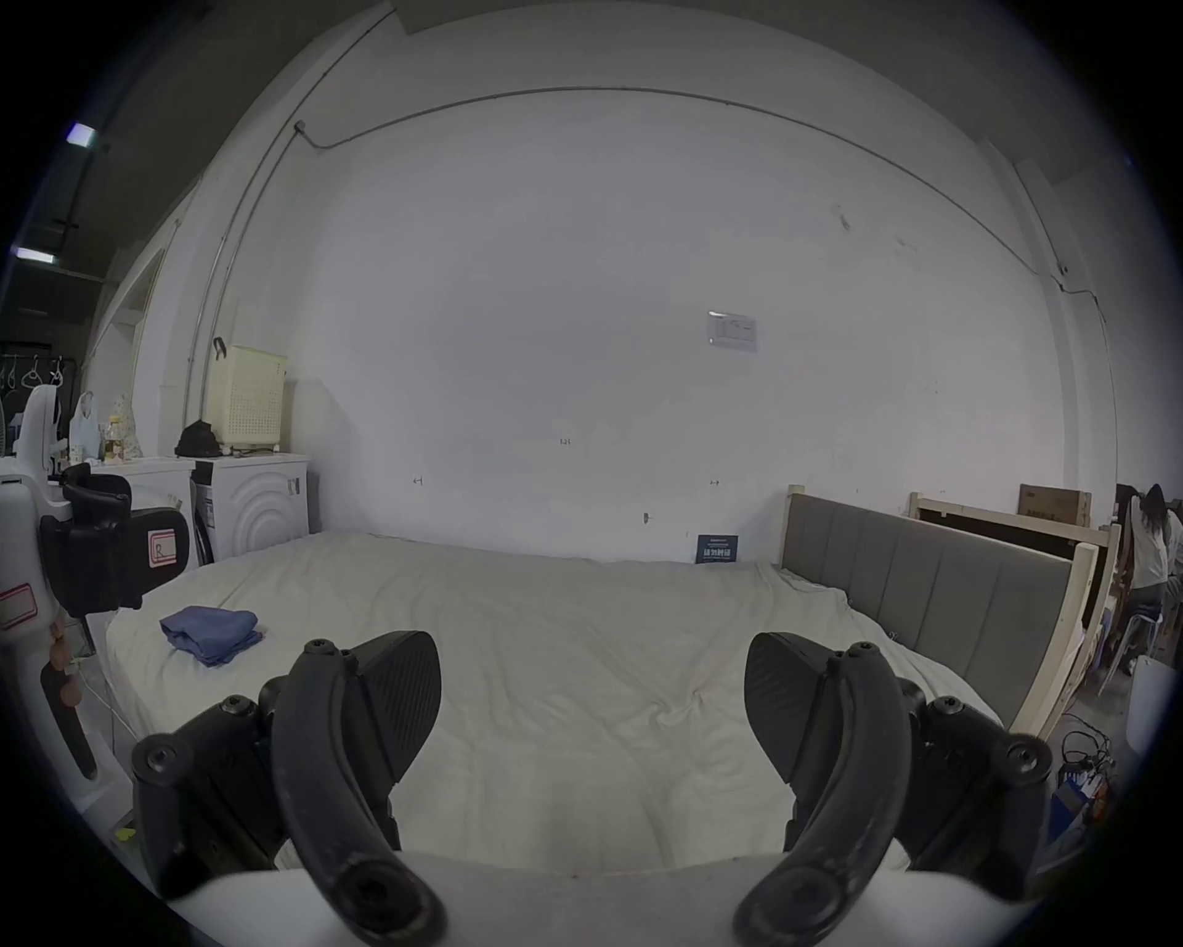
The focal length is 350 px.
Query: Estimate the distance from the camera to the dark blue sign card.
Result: 53.5 in
